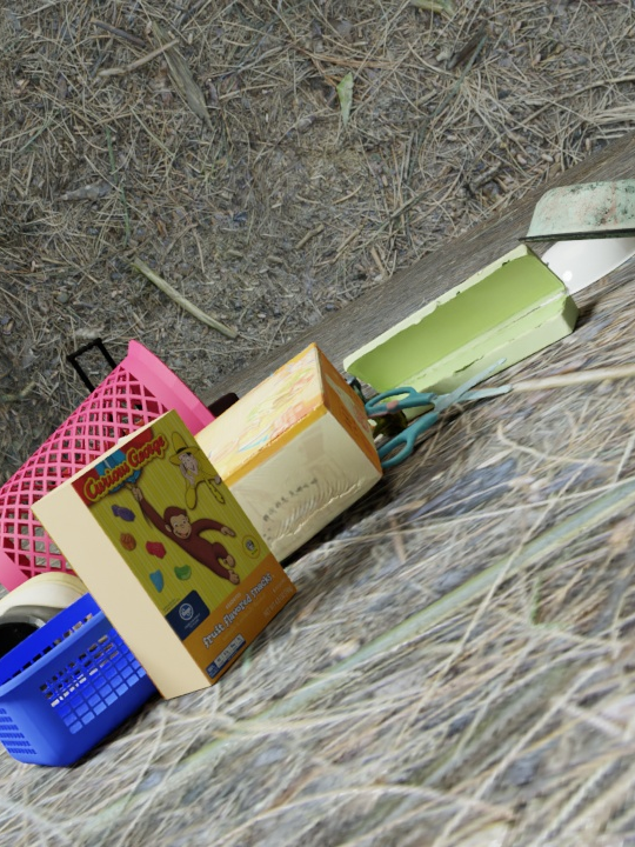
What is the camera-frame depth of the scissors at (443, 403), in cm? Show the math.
Edge pixels: (365, 406), (504, 364)
Actual size across the view ≈ 10.7 cm
Apparent size = √((504 − 365)² + (406 − 364)²) = 145 px
Focal length ≈ 1080 px
Depth = focal length × actual size / apparent size = 1080 × 10.7 / 145 = 79.7 cm
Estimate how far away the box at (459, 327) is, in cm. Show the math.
Edge pixels: (377, 391), (557, 275)
Actual size across the view ≈ 17.6 cm
Apparent size = √((557 − 377)² + (391 − 275)²) = 214 px
Depth = focal length × actual size / apparent size = 1080 × 17.6 / 214 = 88.8 cm
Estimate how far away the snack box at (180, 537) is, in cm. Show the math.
Edge pixels: (100, 457), (237, 658)
Actual size across the view ≈ 13.3 cm
Apparent size = √((237 − 100)² + (658 − 457)²) = 243 px
Depth = focal length × actual size / apparent size = 1080 × 13.3 / 243 = 59.1 cm
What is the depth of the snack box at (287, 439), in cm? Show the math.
Edge pixels: (237, 502), (362, 402)
Actual size across the view ≈ 11.3 cm
Apparent size = √((362 − 237)² + (502 − 402)²) = 160 px
Depth = focal length × actual size / apparent size = 1080 × 11.3 / 160 = 76.3 cm
